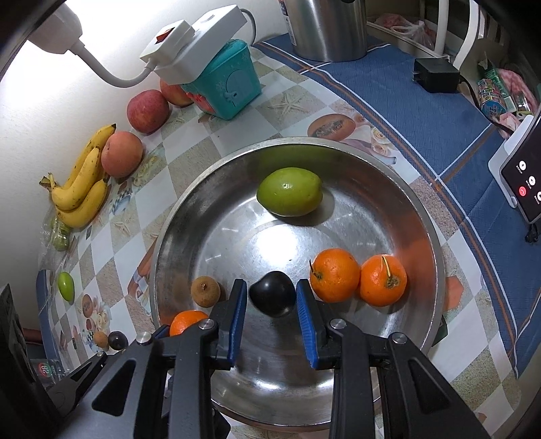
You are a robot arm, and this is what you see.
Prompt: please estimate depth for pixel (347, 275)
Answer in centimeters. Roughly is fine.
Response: 12 centimetres

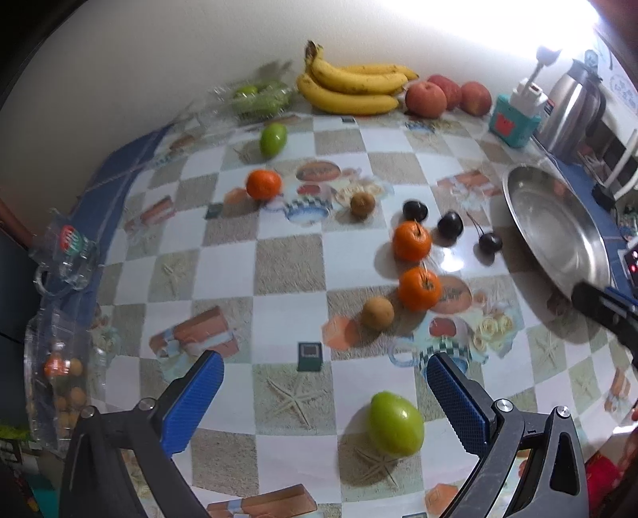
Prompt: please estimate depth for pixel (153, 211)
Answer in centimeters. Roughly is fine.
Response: 23 centimetres

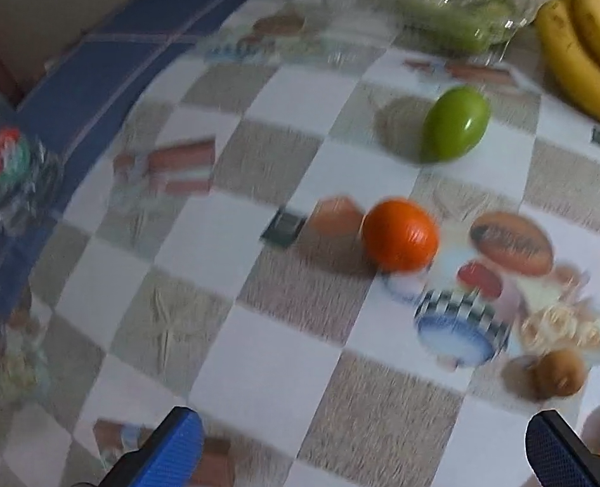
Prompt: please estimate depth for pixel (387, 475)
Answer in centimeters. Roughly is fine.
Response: 16 centimetres

